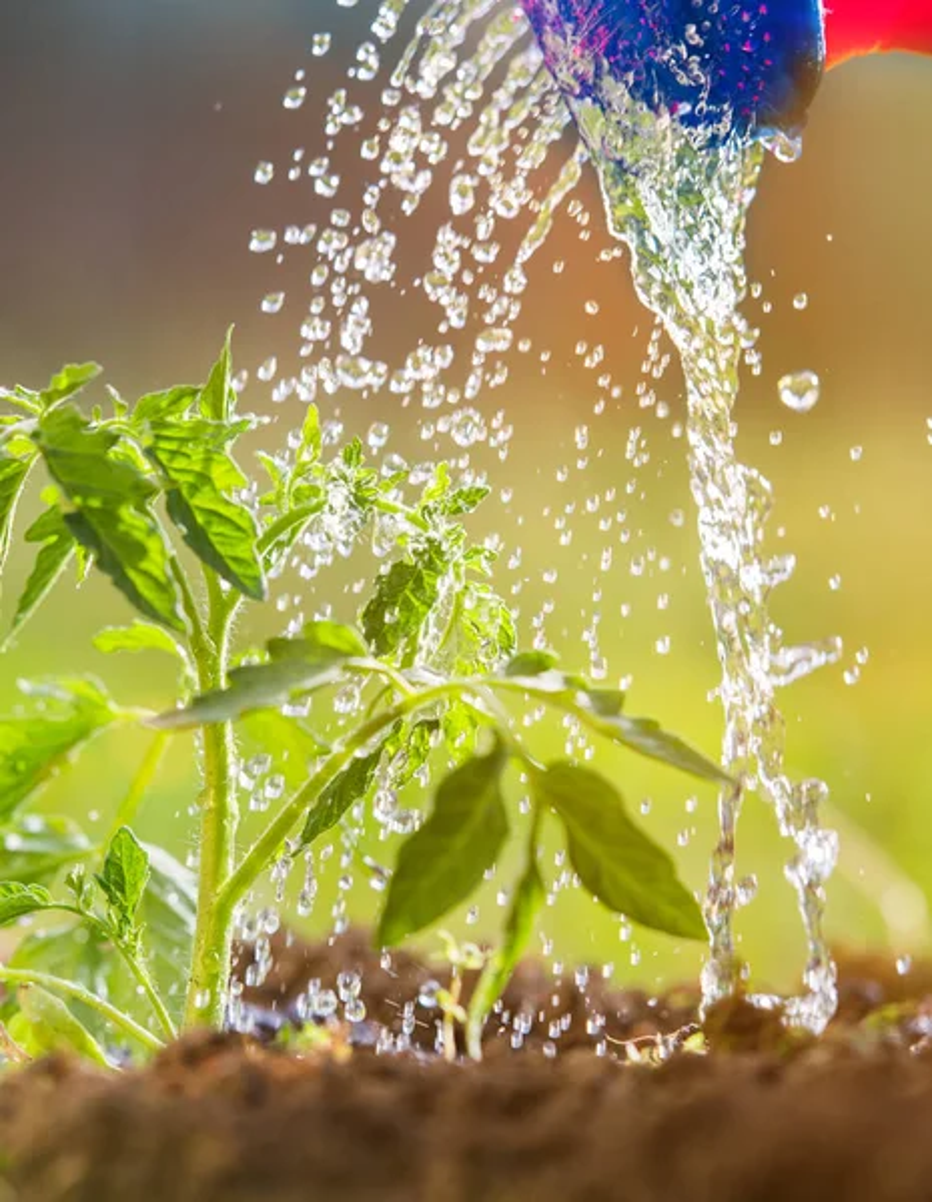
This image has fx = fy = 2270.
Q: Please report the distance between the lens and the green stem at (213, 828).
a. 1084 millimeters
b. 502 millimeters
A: b
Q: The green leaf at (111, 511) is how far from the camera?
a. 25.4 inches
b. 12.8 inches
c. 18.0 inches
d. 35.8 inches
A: c
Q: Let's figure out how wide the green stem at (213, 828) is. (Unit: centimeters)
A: 0.7 centimeters
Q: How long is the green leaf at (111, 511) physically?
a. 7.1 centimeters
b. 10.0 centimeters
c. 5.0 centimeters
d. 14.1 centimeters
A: c
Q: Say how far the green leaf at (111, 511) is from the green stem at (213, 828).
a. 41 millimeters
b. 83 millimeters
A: b
